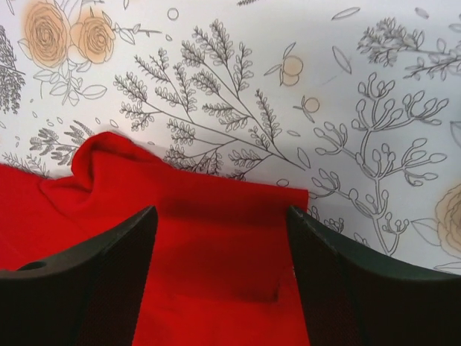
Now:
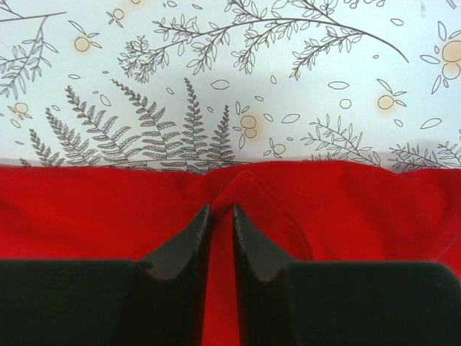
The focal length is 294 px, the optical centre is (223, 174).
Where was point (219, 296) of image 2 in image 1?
out of view
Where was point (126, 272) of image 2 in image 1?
on the gripper
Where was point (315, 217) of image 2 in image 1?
out of view
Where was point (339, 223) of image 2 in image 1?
out of view
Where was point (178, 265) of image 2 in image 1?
on the gripper
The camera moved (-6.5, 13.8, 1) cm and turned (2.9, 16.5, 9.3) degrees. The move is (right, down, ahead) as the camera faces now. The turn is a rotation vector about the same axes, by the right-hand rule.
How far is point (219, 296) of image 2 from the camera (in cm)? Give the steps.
Match in image 1: out of view, so can't triangulate
Estimated depth ≈ 17.3 cm
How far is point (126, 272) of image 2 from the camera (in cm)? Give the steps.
Match in image 1: it moves with the camera, so can't triangulate
Estimated depth ≈ 3.5 cm
